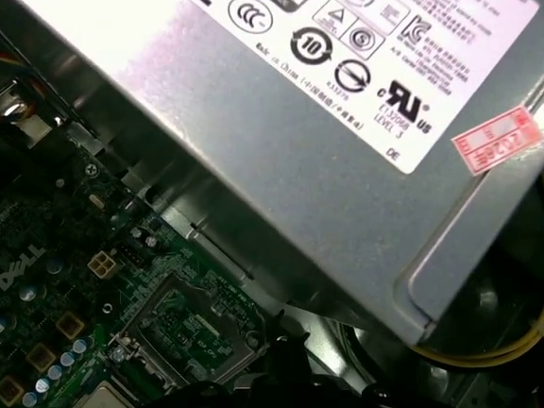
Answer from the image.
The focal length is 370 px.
Q: Of the spot at pixel (x=6, y=281) and the spot at pixel (x=422, y=351), is the latter farther from the camera? Answer yes or no.
A: No.
Q: Report the depth value at the spot at pixel (x=383, y=70). Give it in meters. A rough figure will do. Tell me briefly.
A: Close to 0.06 m.
Q: Guess how far the grey power supply at pixel (x=339, y=134) is from the lens. Give it in meters. A rough figure will do. Tell me briefly.
A: Somewhere near 0.06 m.
Q: how far is the spot at pixel (x=13, y=89) from the grey power supply at pixel (x=339, y=134) in real life
Give it in meters. A rough figure will do. Tell me briefly.
A: About 0.17 m.
